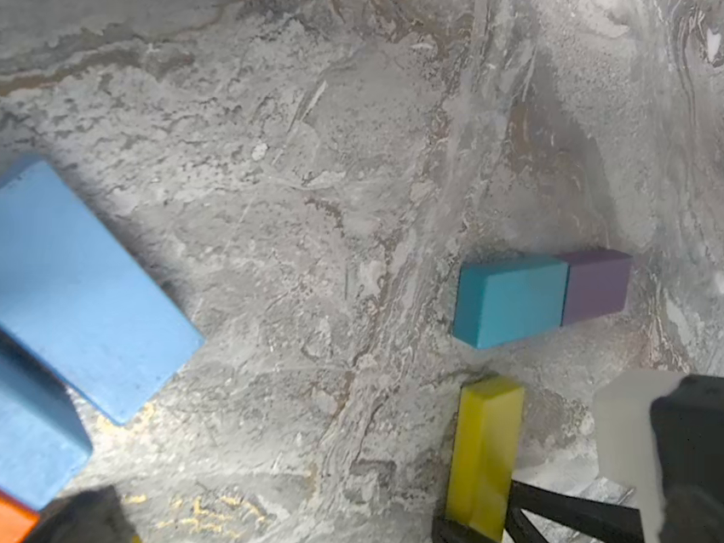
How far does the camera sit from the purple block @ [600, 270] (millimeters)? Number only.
282
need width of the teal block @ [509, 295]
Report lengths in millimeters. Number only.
34
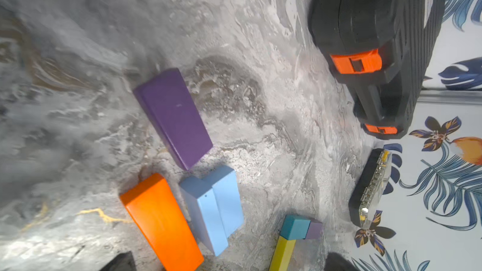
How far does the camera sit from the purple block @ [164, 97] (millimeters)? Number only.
124
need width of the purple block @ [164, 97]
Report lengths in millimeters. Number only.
30
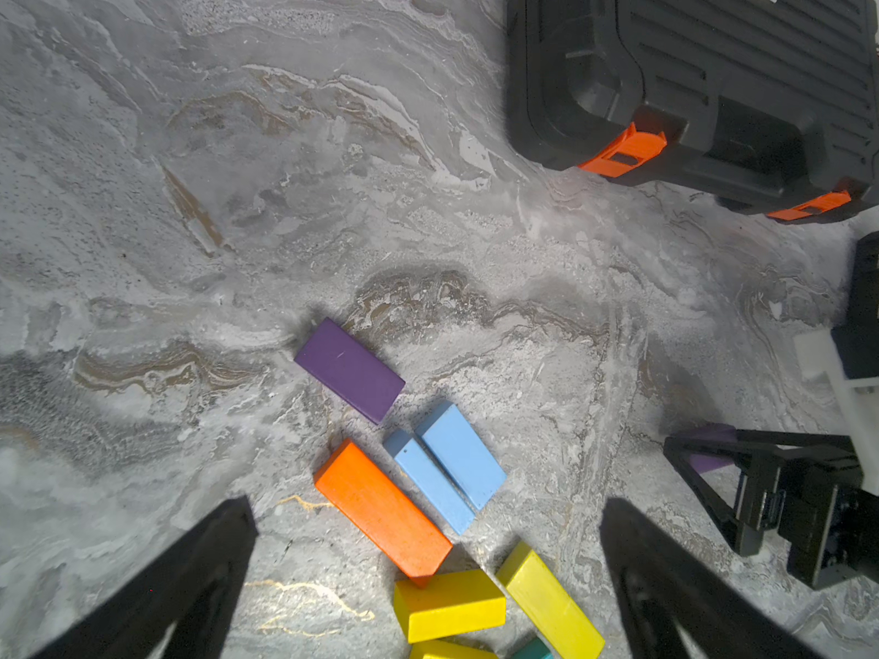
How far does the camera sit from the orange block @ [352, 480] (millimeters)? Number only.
206
